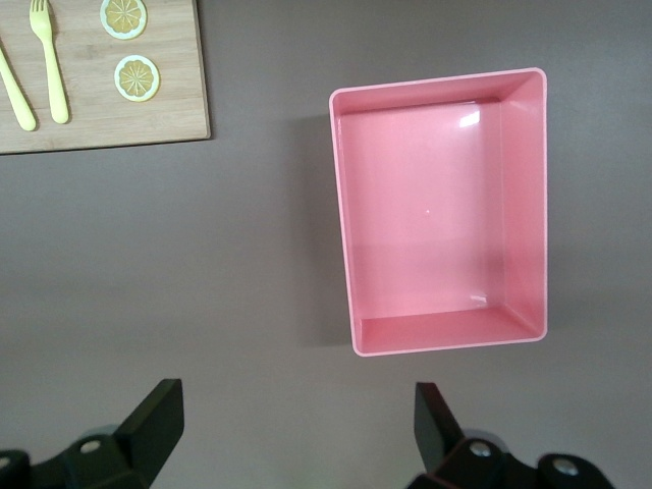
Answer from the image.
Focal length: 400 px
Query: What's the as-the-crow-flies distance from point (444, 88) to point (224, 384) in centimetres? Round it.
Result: 52 cm
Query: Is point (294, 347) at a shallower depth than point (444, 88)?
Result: no
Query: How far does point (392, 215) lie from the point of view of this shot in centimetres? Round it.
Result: 56 cm
